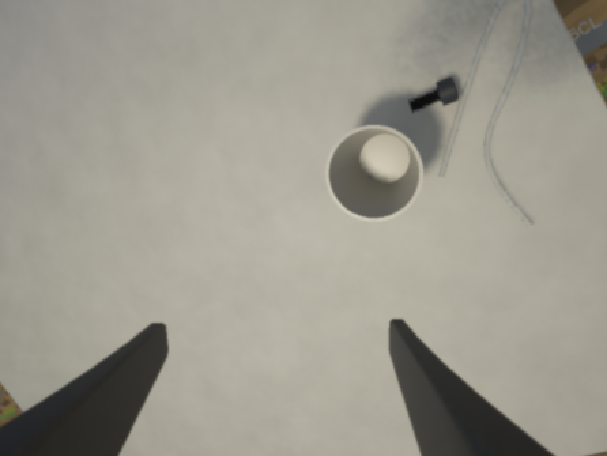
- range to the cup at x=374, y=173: 0.446 meters
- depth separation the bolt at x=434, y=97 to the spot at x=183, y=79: 0.092 meters
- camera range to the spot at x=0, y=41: 0.546 meters
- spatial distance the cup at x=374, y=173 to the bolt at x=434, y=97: 0.101 meters
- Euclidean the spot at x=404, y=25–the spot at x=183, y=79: 0.265 meters
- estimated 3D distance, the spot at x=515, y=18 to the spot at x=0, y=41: 0.642 meters
